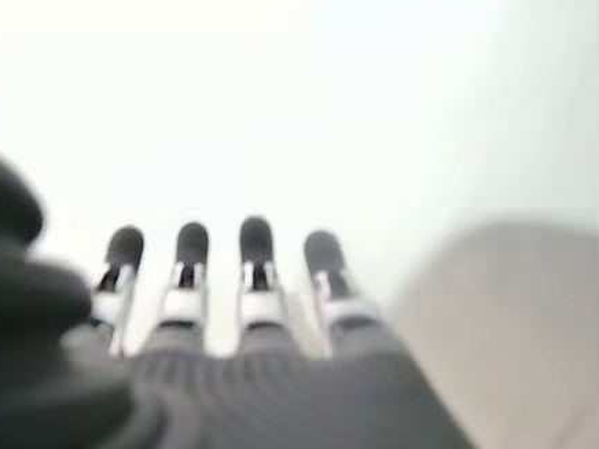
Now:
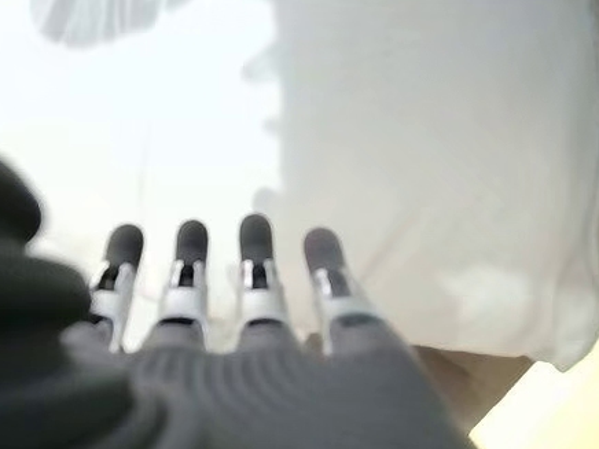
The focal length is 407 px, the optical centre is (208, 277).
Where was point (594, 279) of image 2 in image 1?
out of view
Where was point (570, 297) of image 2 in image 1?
out of view
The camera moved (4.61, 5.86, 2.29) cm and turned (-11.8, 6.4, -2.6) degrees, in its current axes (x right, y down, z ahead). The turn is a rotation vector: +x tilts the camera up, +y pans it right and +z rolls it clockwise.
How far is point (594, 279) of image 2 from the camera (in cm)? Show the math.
Same point in image 1: out of view, so can't triangulate
Estimated depth ≈ 18.4 cm
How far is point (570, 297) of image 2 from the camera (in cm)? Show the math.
Same point in image 1: out of view, so can't triangulate
Estimated depth ≈ 18.2 cm
